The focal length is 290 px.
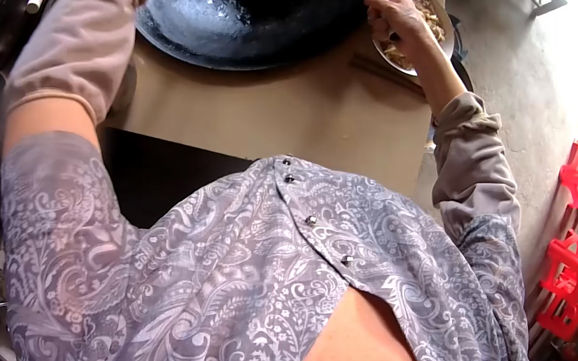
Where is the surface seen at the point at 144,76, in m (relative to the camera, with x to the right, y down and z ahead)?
(-0.285, -0.211, 0.506)

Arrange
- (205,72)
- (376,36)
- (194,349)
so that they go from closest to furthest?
(194,349), (376,36), (205,72)

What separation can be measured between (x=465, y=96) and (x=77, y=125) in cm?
40.3

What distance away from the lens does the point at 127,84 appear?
0.452m

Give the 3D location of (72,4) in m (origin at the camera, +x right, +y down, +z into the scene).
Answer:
(-0.175, -0.149, 0.158)

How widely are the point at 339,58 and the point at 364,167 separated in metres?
0.205

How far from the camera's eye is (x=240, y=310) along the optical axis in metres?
0.162

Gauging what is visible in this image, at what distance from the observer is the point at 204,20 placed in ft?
1.830

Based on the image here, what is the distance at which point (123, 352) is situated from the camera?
108 mm

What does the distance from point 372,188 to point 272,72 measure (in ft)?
1.001

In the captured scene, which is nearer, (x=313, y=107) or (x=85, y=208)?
(x=85, y=208)

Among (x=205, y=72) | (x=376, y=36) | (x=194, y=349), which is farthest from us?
(x=205, y=72)

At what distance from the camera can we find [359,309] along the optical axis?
18.2 cm

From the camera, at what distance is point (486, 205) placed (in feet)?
0.920

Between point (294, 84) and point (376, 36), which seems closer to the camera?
point (376, 36)

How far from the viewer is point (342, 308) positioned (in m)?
0.179

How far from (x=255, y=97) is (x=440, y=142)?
31.8 centimetres

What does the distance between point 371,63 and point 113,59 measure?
0.440 metres

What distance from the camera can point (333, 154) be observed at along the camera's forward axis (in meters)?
0.525

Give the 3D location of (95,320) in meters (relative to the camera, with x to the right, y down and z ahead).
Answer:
(-0.092, 0.072, 0.108)

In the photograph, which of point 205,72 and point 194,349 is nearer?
point 194,349

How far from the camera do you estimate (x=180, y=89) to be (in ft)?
1.646

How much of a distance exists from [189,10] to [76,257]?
2.010 feet
